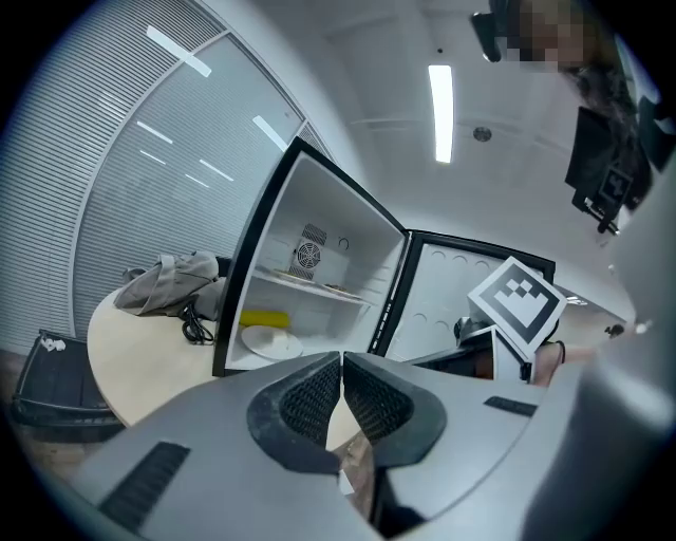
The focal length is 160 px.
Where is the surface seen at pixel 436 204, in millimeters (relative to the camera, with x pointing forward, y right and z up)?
(2486, 1738, 1211)

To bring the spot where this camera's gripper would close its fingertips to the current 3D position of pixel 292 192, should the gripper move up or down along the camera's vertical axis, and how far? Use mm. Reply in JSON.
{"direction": "up", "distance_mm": 261}

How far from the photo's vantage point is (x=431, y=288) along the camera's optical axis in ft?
1.289

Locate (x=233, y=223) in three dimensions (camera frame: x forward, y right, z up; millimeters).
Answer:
(1063, -807, 370)

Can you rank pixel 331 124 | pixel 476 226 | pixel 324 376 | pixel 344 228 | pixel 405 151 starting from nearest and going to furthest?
pixel 324 376 → pixel 344 228 → pixel 331 124 → pixel 476 226 → pixel 405 151

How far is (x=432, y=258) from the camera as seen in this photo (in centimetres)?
40.7

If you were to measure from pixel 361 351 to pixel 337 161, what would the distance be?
87.47 inches

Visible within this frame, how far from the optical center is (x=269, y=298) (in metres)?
0.460

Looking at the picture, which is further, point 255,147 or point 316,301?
point 255,147

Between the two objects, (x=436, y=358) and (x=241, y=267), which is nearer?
(x=436, y=358)

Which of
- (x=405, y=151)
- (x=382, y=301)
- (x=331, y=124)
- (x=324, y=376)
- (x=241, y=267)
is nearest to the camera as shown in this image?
(x=324, y=376)

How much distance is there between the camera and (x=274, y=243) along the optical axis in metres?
0.445

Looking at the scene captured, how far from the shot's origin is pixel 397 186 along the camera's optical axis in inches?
116.38

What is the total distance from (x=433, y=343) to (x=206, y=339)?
1.880 ft

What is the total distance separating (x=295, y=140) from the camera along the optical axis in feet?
0.767

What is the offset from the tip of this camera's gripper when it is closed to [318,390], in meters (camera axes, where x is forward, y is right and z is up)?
(-0.033, -0.020, -0.013)

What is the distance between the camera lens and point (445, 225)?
7.764ft

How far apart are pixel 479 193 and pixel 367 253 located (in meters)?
3.053

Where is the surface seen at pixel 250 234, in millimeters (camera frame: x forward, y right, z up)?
(229, -140, 60)

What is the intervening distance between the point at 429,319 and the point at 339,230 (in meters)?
0.406

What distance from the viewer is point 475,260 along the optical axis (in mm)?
342

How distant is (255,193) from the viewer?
1124 millimetres

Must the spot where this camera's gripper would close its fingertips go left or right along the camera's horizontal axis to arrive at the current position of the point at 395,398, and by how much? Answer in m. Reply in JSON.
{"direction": "right", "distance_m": 0.018}

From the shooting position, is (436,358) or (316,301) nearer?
(436,358)

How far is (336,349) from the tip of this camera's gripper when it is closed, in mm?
406

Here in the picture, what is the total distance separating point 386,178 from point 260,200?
3.685 m

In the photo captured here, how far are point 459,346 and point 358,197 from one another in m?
0.332
